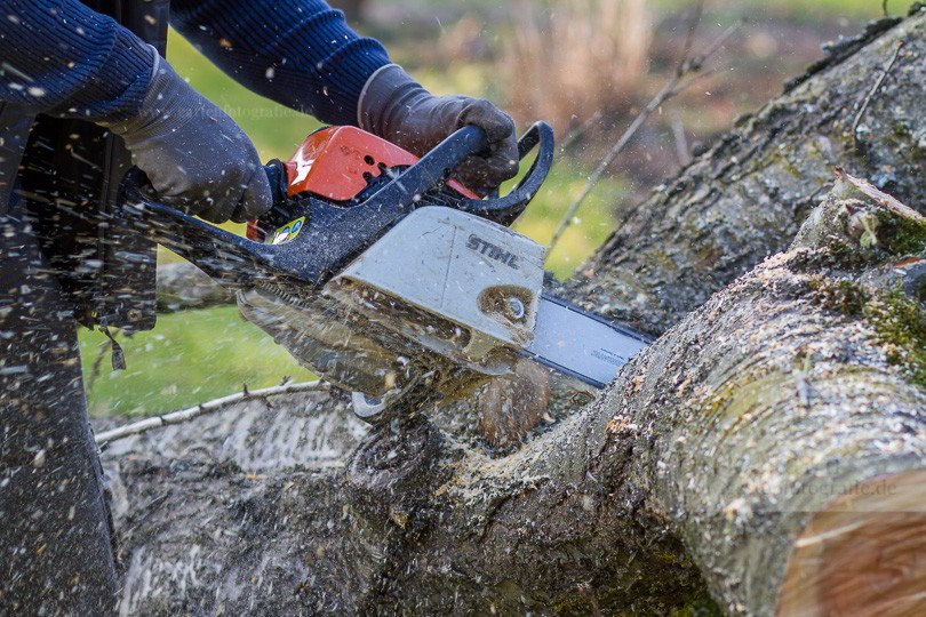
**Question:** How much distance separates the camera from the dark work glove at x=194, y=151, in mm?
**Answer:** 1052

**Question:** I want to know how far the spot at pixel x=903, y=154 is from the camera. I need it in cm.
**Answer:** 133

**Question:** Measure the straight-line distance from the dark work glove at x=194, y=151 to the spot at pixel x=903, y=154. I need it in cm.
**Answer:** 77

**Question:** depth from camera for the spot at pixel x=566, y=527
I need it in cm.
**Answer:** 100

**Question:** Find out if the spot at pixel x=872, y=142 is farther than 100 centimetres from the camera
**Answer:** yes

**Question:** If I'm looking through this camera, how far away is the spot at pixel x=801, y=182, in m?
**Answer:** 1.37

